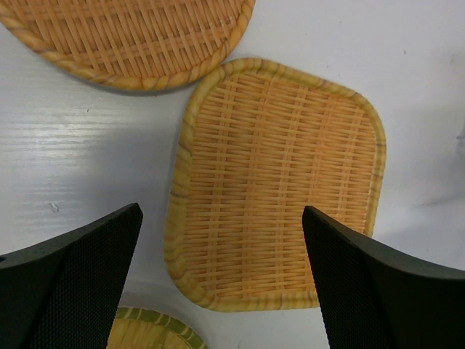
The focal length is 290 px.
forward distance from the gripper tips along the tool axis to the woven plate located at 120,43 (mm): 98
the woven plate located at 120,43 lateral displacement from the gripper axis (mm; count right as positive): -67
